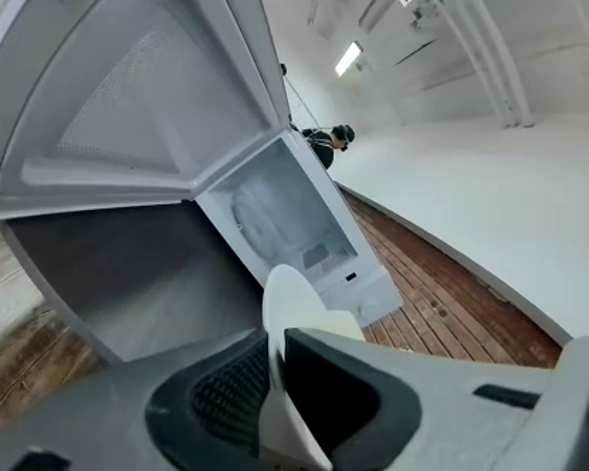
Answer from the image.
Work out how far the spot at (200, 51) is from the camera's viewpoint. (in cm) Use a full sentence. Relative to the camera, the spot at (200, 51) sits at a depth of 11.1 centimeters.
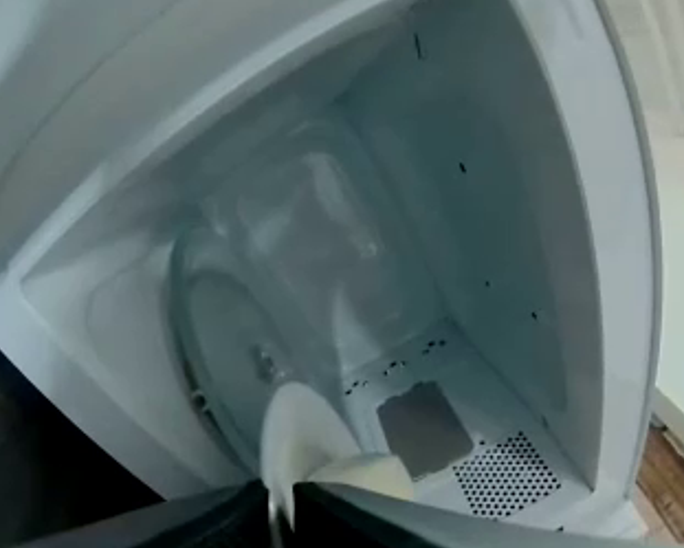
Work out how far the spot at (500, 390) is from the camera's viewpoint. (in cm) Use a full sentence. Relative to the camera, the spot at (500, 390) sits at a depth of 29.4 centimeters.
